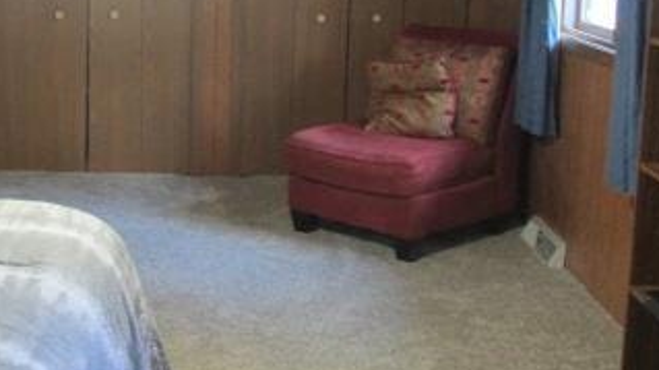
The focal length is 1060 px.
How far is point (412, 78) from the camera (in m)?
4.762
